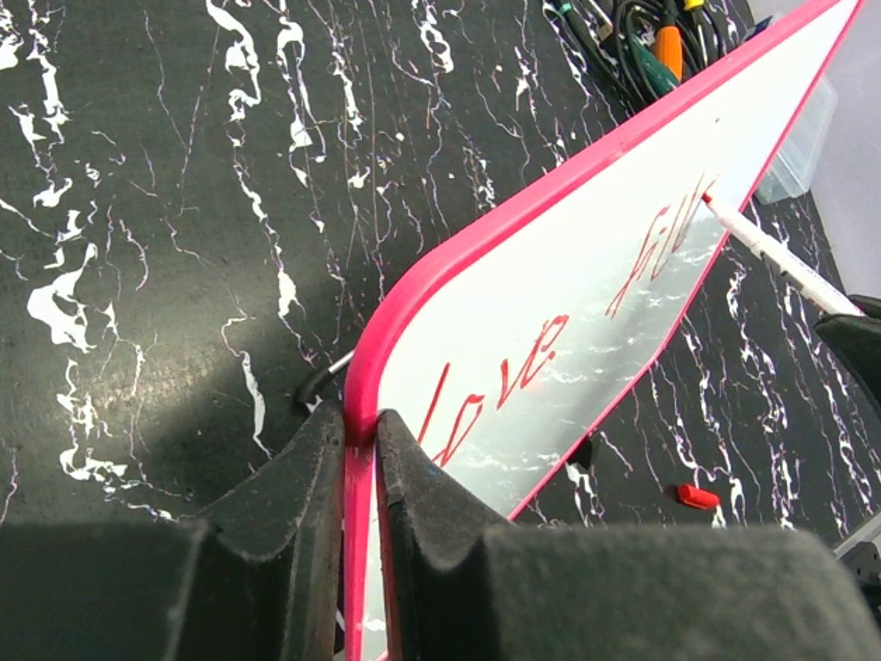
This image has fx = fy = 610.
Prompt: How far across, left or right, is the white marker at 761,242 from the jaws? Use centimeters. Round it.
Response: Right: 18 cm.

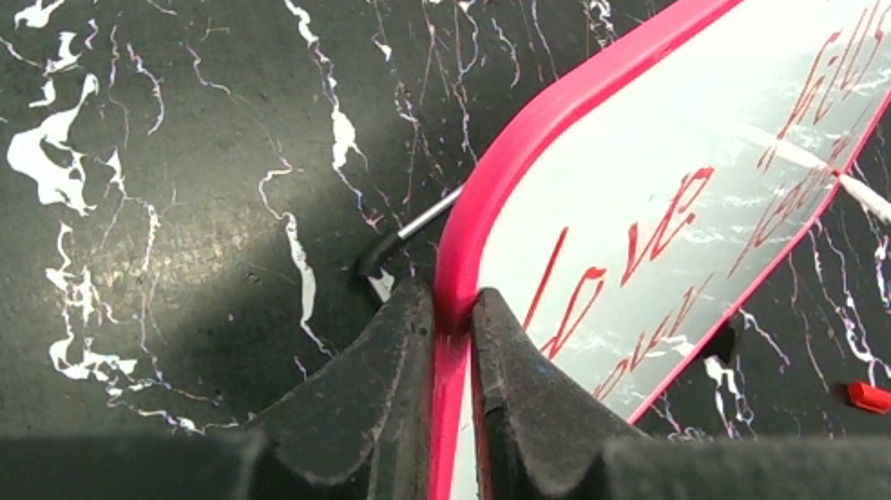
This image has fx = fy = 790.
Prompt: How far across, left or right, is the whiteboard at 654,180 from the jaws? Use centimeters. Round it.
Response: Right: 5 cm.

